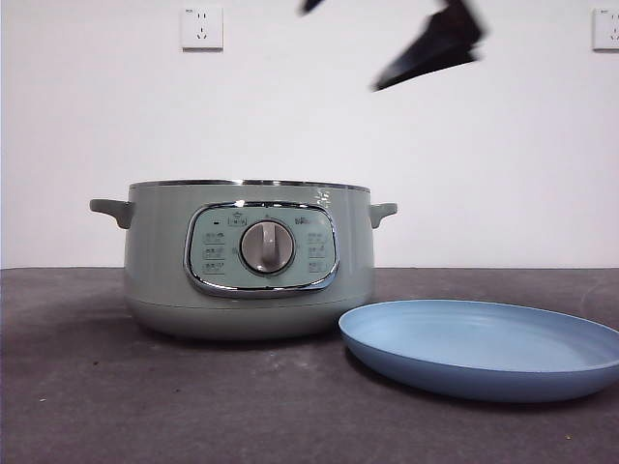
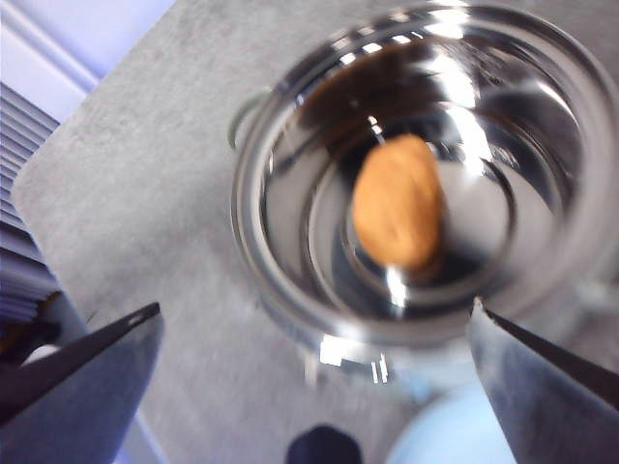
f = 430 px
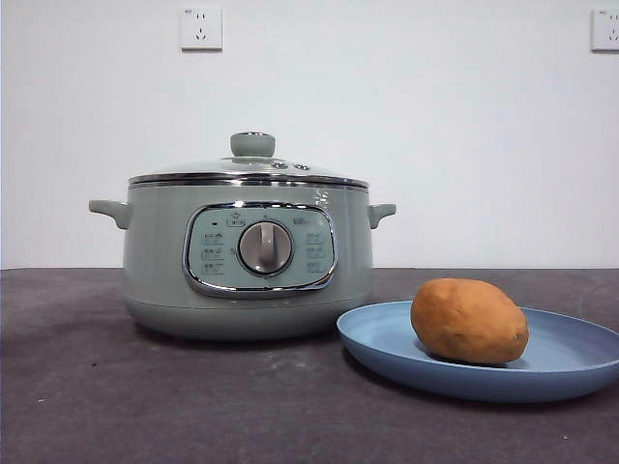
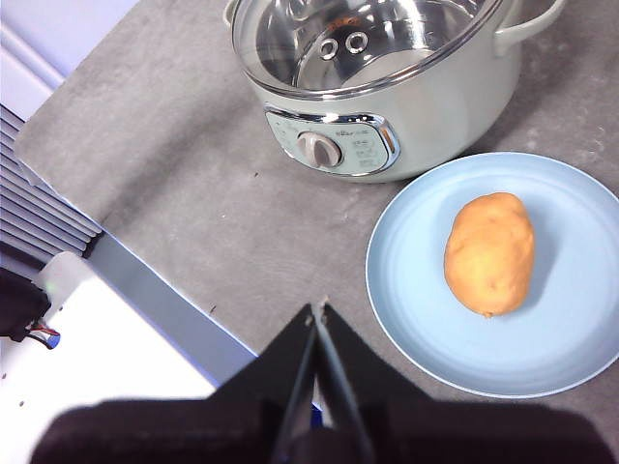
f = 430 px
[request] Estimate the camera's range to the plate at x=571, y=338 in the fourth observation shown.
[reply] 312 millimeters
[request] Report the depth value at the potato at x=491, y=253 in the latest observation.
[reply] 303 millimeters
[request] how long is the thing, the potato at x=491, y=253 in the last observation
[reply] 92 millimeters
